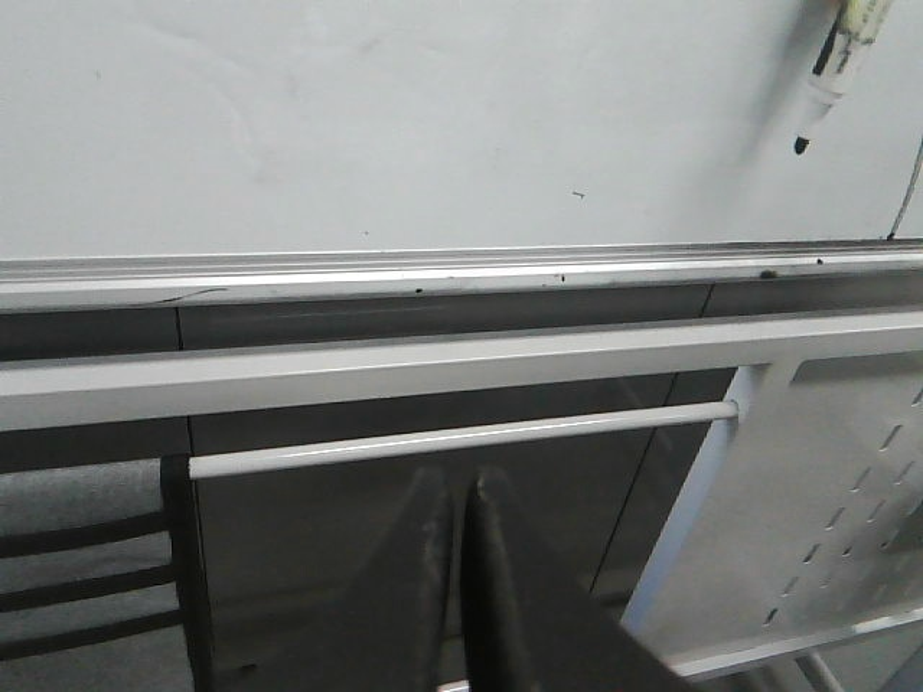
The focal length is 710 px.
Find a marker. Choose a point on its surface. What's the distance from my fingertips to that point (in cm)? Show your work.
Where the fingertips would meet: pixel (460, 519), depth ~ 11.6 cm
Marker: pixel (854, 32), depth ~ 24.9 cm
Forward = object depth - fingertip depth = 24.9 - 11.6 = 13.3 cm
Right of the fingertips ~ 13.6 cm
Down from the fingertips ~ -13.2 cm
Straight-line distance = sqrt(forward**2 + right**2 + down**2) = sqrt(13.3**2 + 13.6**2 + (-13.2)**2) = 23.2 cm
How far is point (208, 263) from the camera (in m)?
0.258
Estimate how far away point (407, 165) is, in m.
0.256
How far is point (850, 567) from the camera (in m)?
0.602
